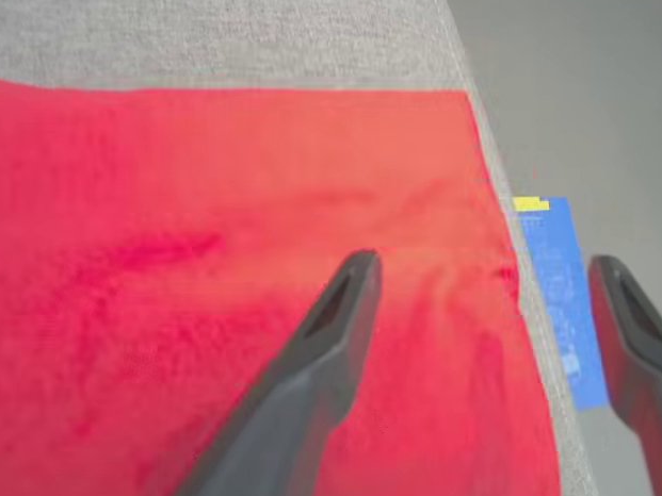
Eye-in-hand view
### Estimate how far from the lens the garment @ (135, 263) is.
Roughly 18.0 cm

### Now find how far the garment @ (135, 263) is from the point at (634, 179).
Roughly 77.6 cm

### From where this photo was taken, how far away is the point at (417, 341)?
Roughly 17.9 cm

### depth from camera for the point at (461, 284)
Roughly 18.8 cm

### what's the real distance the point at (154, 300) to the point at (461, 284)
Roughly 9.9 cm

